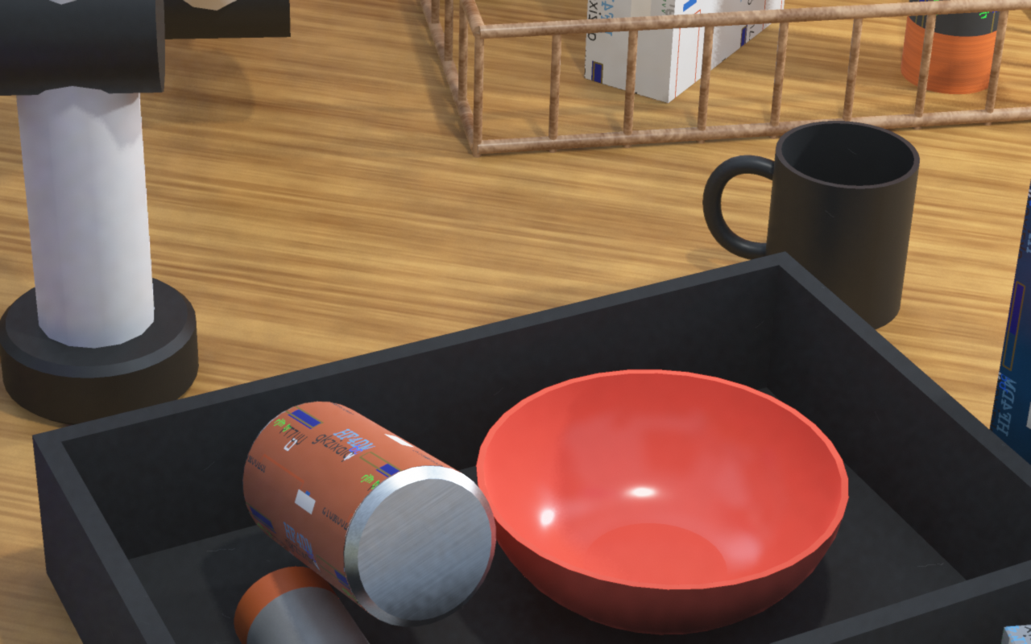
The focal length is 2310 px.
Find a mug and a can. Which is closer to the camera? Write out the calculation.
Mug: pixel (830, 216), depth ≈ 117.9 cm
Can: pixel (370, 513), depth ≈ 89.8 cm
Depths: 89.8 < 117.9
Closer to the camera: can
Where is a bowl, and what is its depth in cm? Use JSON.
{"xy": [661, 497], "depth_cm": 107.2}
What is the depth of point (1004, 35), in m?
1.391
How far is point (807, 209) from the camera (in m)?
1.184
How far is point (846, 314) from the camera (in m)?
1.091
